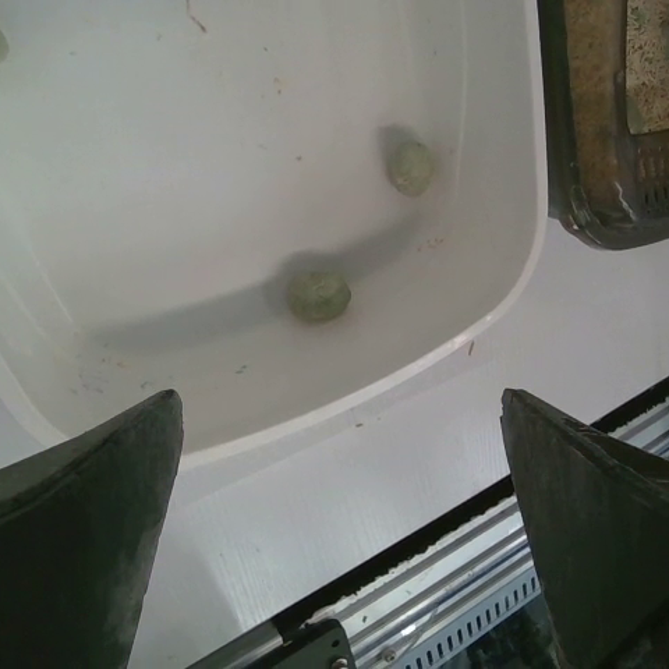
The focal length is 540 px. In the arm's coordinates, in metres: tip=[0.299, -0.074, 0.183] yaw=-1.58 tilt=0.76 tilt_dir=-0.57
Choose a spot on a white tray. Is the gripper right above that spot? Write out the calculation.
White tray: pixel (116, 191)
Where the gripper would land: (201, 301)
Gap right in the image ≈ -0.038 m
Gap up in the image ≈ 0.059 m
Image right, in the arm's axes = (cos(yaw), sin(yaw)) = (cos(-1.58), sin(-1.58)) = (-0.009, -1.000)
Image up, in the arm's axes = (-sin(yaw), cos(yaw)) = (1.000, -0.009)
Move = gap right * image right + gap up * image up = -0.038 * (-0.009, -1.000) + 0.059 * (1.000, -0.009) = (0.059, 0.037) m
Goal = tip + move = (0.299, -0.074) + (0.059, 0.037) = (0.358, -0.037) m
Distance to move = sqrt(0.059^2 + 0.037^2) = 0.070 m
Lined up (within 0.02 m)? 0.070 >= 0.02, so no
